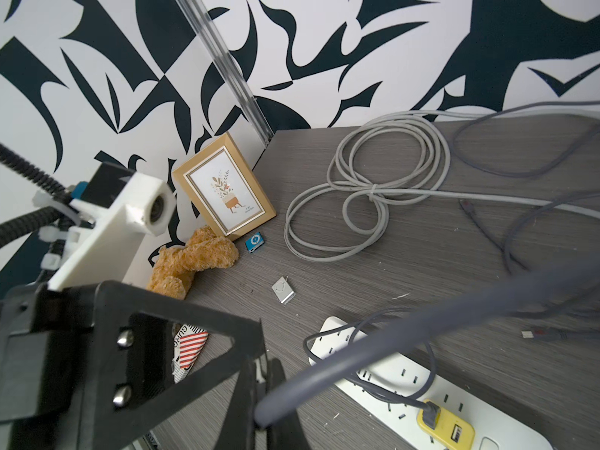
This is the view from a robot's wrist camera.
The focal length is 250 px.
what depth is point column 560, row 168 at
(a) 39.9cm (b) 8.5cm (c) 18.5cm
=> (a) 39.9cm
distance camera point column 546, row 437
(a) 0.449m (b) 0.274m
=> (b) 0.274m
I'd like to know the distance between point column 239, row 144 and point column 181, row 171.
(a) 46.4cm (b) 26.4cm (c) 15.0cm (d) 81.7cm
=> (b) 26.4cm
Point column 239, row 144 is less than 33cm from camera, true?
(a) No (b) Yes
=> (a) No
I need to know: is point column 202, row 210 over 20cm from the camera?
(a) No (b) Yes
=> (b) Yes
